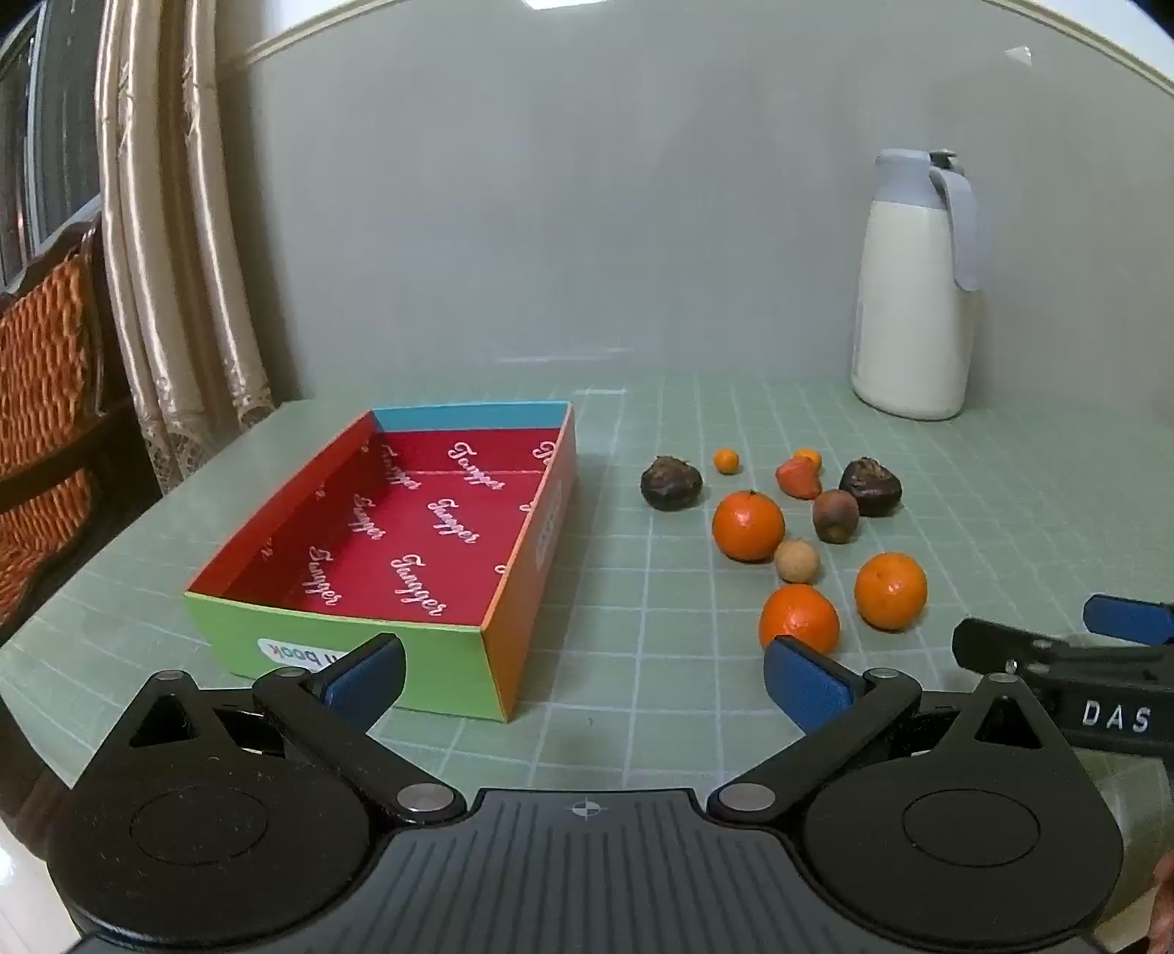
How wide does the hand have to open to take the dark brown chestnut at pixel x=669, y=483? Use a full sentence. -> The real-world width of the dark brown chestnut at pixel x=669, y=483 is close to 1.6 inches.
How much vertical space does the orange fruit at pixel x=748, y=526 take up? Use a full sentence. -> As it sits, the orange fruit at pixel x=748, y=526 is 1.4 inches tall.
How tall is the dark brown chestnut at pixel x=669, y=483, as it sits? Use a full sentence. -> As it sits, the dark brown chestnut at pixel x=669, y=483 is 0.9 inches tall.
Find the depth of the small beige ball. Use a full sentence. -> The depth at the small beige ball is 10.8 inches.
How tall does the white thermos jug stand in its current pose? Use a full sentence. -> In this pose, the height of the white thermos jug is 9.8 inches.
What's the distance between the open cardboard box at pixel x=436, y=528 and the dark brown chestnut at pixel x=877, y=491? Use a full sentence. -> The real-world distance between the open cardboard box at pixel x=436, y=528 and the dark brown chestnut at pixel x=877, y=491 is approximately 11.5 inches.
